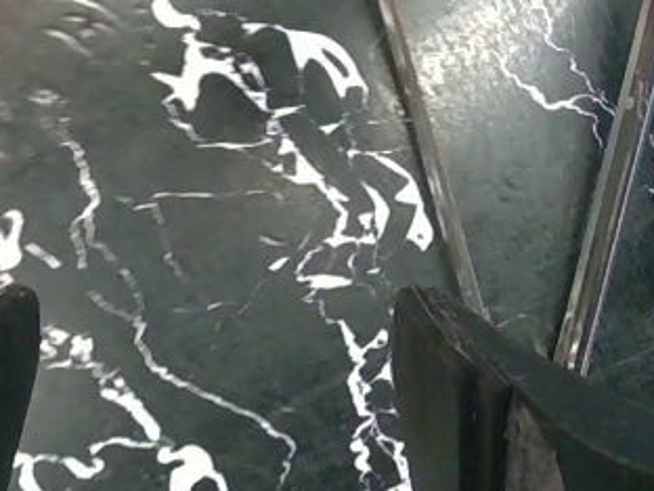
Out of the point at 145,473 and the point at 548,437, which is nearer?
the point at 548,437

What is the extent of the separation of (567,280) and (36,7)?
179 millimetres

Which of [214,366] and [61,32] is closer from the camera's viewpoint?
[61,32]

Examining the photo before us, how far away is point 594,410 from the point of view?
9.0 cm

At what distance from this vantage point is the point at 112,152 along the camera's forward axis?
24.1 cm

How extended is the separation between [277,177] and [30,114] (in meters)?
0.075

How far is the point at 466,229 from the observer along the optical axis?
0.842 feet

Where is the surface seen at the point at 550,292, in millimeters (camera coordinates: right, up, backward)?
(70, -15, -267)

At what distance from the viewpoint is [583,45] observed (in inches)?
9.27

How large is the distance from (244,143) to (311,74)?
1.12 inches

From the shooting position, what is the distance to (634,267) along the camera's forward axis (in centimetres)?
26.5

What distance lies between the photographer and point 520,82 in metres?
0.239

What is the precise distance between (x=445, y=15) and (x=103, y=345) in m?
0.148

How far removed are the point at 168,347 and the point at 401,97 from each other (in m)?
0.110

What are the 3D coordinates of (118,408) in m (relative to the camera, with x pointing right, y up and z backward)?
(-0.071, -0.055, -0.278)

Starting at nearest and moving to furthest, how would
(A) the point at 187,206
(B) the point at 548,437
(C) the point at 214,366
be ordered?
(B) the point at 548,437 < (A) the point at 187,206 < (C) the point at 214,366

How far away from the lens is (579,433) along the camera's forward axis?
0.081 meters

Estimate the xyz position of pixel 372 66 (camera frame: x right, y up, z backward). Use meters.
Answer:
(0.013, 0.051, -0.235)

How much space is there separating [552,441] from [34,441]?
0.794 ft

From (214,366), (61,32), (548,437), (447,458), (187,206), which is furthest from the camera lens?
(214,366)

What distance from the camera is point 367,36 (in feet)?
0.759

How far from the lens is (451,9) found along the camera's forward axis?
0.229 meters

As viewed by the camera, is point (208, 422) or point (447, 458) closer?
point (447, 458)
